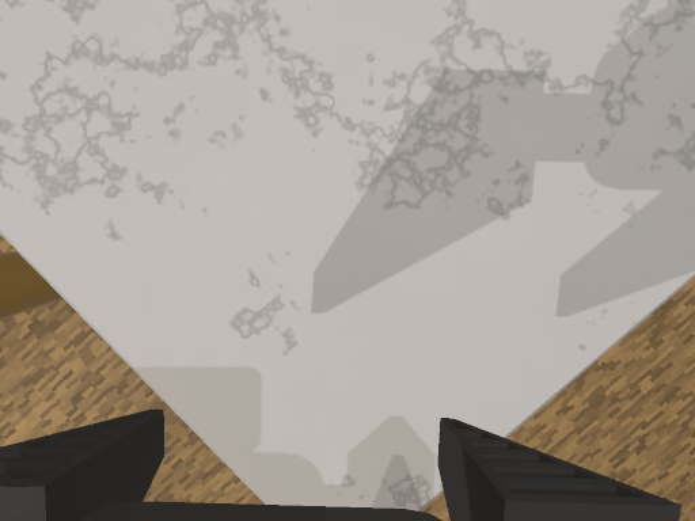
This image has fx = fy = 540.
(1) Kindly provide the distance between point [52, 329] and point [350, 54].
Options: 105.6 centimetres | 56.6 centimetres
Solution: 105.6 centimetres
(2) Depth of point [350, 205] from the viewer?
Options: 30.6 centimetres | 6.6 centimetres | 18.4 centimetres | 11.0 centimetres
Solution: 18.4 centimetres
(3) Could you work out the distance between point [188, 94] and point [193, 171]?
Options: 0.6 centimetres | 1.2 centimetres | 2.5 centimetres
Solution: 2.5 centimetres
